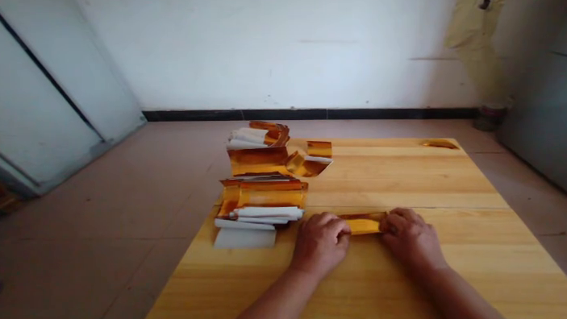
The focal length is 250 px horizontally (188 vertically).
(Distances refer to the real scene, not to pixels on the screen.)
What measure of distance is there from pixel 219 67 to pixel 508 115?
1.853m

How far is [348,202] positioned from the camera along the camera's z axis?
54.5 cm

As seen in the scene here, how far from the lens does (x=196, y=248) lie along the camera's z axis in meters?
0.529

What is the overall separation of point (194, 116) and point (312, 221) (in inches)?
71.60

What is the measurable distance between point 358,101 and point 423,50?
2.006 feet

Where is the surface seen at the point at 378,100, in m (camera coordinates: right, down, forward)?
(0.668, -0.550, 1.653)

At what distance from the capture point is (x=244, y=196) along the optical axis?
56.9cm

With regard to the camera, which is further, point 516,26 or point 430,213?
point 516,26

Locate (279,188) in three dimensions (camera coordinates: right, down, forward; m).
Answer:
(-0.005, 0.073, 0.559)

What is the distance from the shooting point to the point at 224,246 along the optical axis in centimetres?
51.4

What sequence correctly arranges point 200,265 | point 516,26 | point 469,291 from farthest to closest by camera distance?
point 516,26, point 200,265, point 469,291

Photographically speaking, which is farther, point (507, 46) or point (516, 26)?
point (507, 46)

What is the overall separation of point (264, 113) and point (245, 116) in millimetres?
136

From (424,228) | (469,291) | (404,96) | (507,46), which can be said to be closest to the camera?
(469,291)

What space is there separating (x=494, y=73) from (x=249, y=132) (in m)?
1.606

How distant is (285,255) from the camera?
0.479 metres

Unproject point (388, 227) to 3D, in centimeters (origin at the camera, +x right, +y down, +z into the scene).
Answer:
(18.6, 15.7, 46.1)

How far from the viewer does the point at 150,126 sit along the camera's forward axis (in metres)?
2.352

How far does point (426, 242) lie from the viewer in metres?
0.394

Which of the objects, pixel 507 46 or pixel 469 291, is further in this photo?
pixel 507 46

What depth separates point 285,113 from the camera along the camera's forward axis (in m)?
1.920

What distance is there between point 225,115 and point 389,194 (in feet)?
5.426

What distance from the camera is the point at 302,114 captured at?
1912mm
